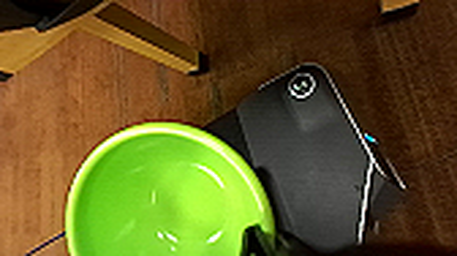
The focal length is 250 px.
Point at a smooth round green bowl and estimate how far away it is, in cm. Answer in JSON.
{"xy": [167, 197], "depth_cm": 16.4}
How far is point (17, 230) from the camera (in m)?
1.856
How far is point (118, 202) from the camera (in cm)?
15.2
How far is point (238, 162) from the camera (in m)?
0.149
